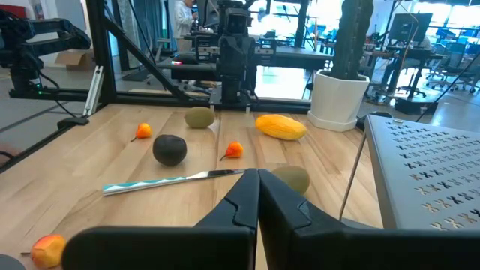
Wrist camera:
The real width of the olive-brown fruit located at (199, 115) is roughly 4.9 centimeters.
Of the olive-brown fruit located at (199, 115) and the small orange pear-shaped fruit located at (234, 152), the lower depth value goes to the small orange pear-shaped fruit.
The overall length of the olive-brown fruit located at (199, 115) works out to 7.0 centimeters.
